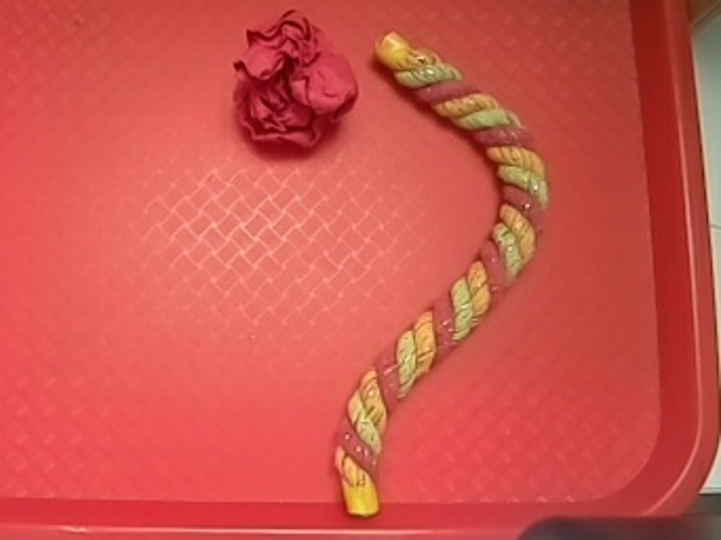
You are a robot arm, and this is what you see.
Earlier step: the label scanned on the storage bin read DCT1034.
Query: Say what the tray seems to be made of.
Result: Plastic, by the look of it.
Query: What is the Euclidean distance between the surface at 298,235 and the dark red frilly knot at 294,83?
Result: ~6 centimetres
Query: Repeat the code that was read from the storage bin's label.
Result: The storage bin's label read DCT1034.
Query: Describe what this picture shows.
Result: A crumpled dark red object and a curved, multicolored twisted rope with yellow ends lie on a red tray.
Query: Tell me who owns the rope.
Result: Can't tell from the photo.
